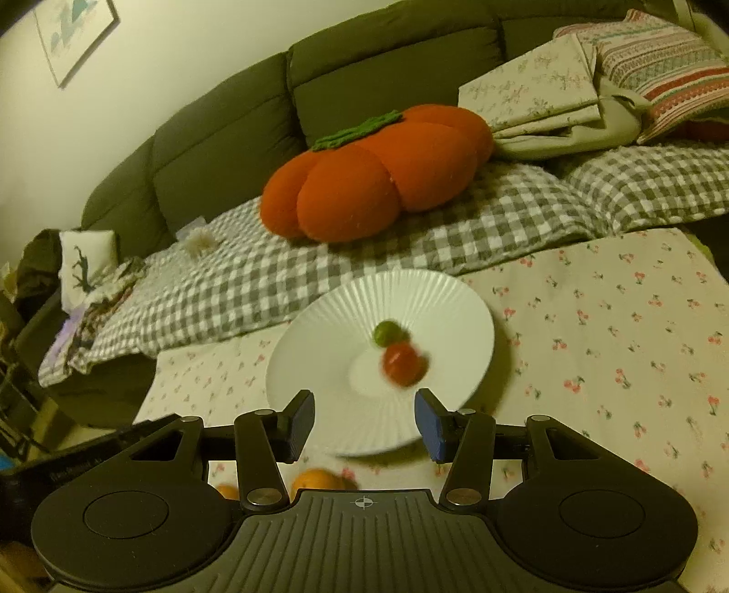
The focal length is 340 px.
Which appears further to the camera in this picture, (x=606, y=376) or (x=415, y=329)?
(x=415, y=329)

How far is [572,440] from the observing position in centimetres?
7.1

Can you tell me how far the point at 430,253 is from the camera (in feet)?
1.25

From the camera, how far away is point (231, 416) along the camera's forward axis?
35.1 centimetres

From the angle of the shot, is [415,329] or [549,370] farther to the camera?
[415,329]

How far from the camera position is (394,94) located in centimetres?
69.8

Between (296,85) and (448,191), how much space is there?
69.7cm

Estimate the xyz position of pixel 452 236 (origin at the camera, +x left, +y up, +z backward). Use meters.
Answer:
(-0.100, 0.092, -0.378)

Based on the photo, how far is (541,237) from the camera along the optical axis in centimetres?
32.9

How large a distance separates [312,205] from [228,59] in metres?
0.95

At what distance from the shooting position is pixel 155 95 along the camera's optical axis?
0.90 m

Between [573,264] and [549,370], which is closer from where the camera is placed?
[549,370]

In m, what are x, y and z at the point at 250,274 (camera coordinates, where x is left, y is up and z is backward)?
(0.166, 0.058, -0.468)

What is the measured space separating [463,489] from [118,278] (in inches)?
44.61

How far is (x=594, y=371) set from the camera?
225 millimetres

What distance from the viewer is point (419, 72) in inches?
25.89

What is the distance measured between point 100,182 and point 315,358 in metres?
1.53

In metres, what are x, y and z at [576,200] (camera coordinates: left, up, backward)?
(-0.265, 0.145, -0.351)

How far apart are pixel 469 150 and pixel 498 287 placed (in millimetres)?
167

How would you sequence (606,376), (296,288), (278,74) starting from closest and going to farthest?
(606,376) → (296,288) → (278,74)

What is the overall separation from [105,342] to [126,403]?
0.21m

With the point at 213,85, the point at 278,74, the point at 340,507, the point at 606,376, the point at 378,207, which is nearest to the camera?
the point at 340,507

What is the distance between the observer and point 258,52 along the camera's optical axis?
2.691ft
